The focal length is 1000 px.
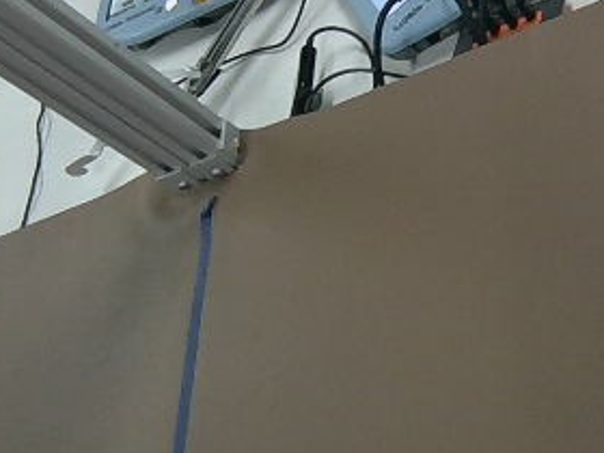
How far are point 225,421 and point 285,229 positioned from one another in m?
0.130

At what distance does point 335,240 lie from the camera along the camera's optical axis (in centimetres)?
63.9

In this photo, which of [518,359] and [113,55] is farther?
[113,55]

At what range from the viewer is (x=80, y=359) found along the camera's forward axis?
2.464ft

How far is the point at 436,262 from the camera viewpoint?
0.580 metres

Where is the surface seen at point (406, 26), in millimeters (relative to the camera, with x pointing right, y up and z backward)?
(84, 161, -795)

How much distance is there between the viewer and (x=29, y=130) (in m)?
1.178

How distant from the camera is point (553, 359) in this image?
0.503 metres

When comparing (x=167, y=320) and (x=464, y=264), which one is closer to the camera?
(x=464, y=264)

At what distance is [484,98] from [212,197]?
224mm

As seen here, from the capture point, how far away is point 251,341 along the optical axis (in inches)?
25.50

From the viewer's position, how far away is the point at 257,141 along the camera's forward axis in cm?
72.5

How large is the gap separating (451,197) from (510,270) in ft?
0.230

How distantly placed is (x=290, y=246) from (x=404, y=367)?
0.138 metres

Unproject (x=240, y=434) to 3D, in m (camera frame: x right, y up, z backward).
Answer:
(-0.036, -0.126, -0.619)

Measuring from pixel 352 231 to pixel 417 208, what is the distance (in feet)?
0.160

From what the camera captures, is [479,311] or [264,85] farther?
[264,85]

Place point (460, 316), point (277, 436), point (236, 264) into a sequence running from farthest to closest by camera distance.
point (236, 264) → point (277, 436) → point (460, 316)

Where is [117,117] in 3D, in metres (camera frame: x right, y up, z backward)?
(-0.121, 0.073, -0.680)

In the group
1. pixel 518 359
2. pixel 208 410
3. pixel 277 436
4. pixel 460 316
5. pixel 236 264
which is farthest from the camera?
pixel 236 264

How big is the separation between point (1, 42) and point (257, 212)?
0.645 ft

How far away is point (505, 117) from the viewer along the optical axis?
0.593m

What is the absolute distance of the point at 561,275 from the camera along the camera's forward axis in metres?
0.521
